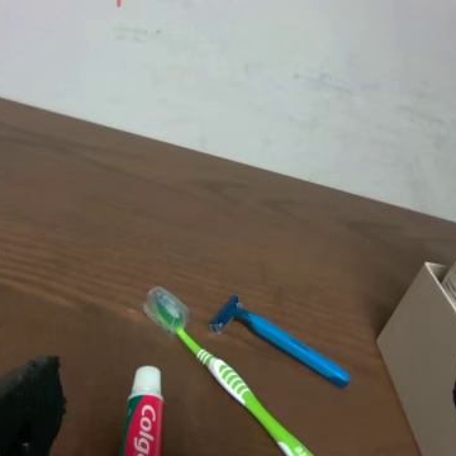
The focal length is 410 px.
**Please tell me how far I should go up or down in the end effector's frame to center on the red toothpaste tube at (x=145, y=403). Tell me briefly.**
Move 12.4 centimeters down.

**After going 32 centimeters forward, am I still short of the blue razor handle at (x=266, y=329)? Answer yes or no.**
No

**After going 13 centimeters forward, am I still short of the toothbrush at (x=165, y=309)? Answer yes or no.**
Yes

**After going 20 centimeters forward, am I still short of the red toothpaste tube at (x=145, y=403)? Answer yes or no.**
No

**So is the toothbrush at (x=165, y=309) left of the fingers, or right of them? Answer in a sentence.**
The side of the gripper that the toothbrush at (x=165, y=309) is on is the left.

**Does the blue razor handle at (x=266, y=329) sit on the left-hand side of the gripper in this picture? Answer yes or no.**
No

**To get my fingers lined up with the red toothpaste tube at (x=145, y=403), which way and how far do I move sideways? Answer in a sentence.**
In the left-right direction, the red toothpaste tube at (x=145, y=403) is displaced from the claw by 6.2 centimeters left.

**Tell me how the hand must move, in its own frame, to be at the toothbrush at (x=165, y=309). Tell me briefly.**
You'd move 6.6 centimeters left, 12.1 centimeters down and 18.5 centimeters forward.

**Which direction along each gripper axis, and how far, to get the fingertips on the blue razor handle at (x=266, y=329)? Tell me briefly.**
It's 1.2 centimeters right, 14.3 centimeters down and 18.7 centimeters forward.

